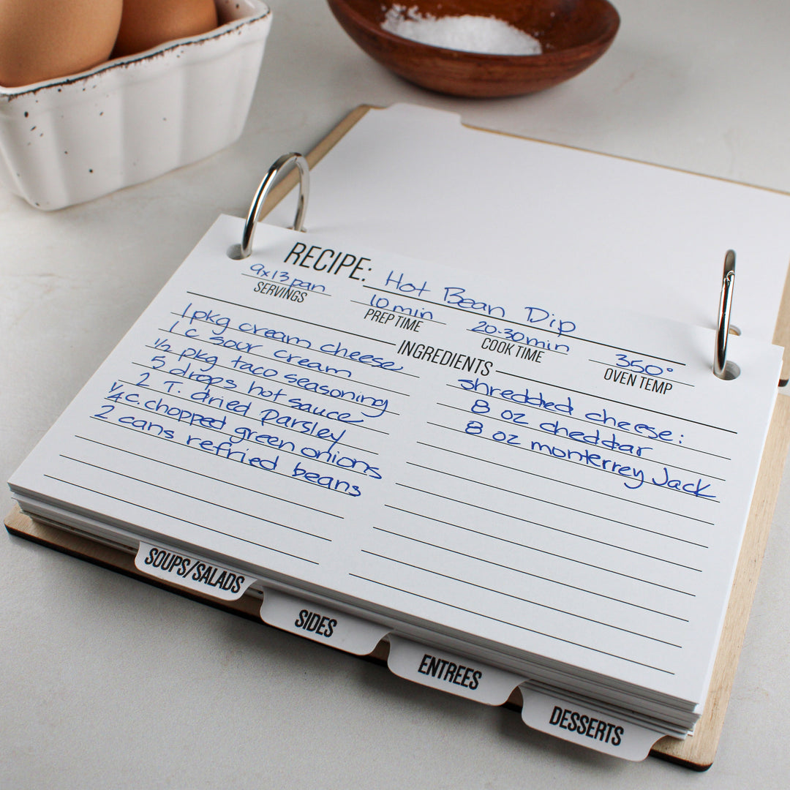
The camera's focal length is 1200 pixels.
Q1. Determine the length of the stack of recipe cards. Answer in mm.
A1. 189

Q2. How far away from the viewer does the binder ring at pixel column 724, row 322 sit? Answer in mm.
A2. 356

